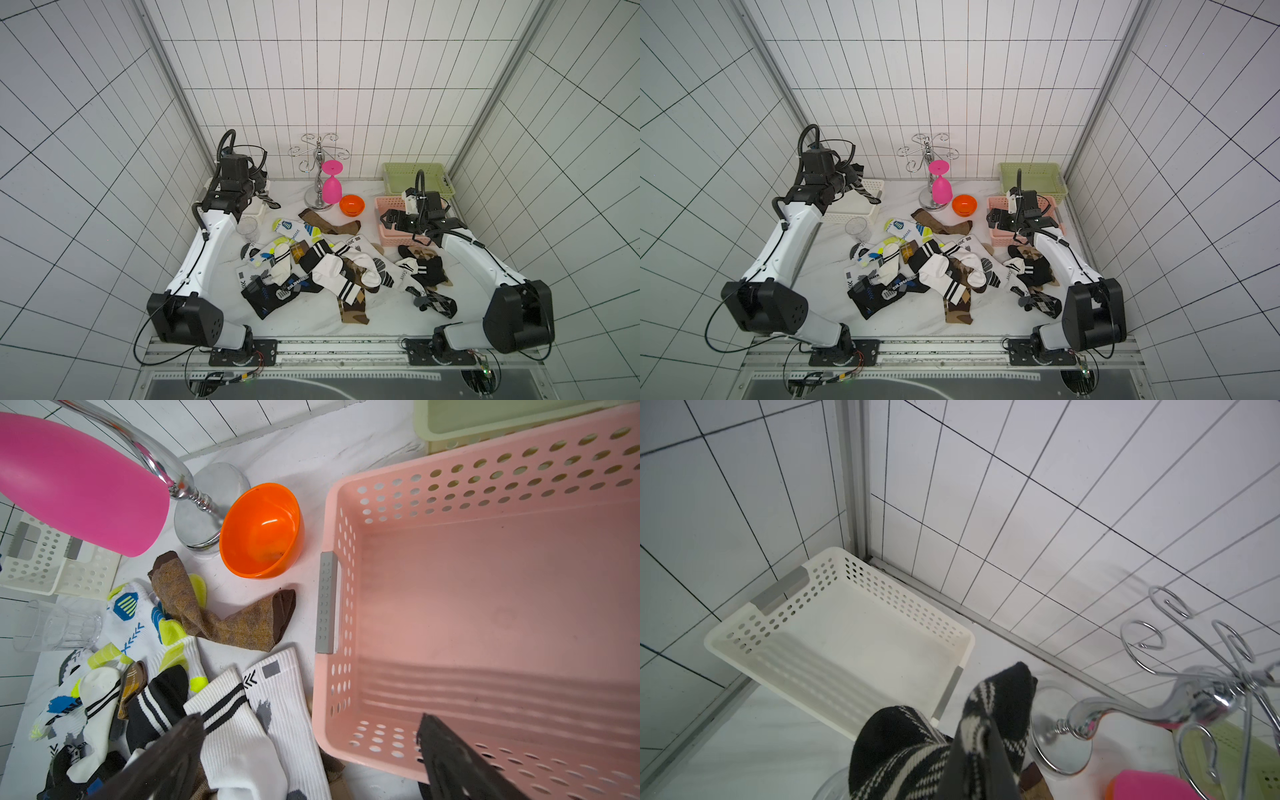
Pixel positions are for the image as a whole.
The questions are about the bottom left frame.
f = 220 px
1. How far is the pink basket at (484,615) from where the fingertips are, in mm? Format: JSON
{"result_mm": 195}
